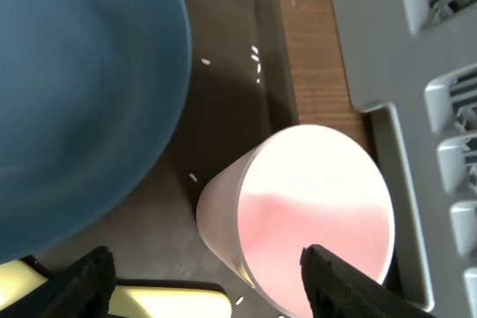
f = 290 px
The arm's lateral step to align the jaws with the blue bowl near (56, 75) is 3.5 inches left.
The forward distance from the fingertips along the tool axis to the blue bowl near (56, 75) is 4.0 inches.
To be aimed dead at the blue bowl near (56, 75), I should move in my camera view up.
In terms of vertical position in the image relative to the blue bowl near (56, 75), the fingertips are further down.
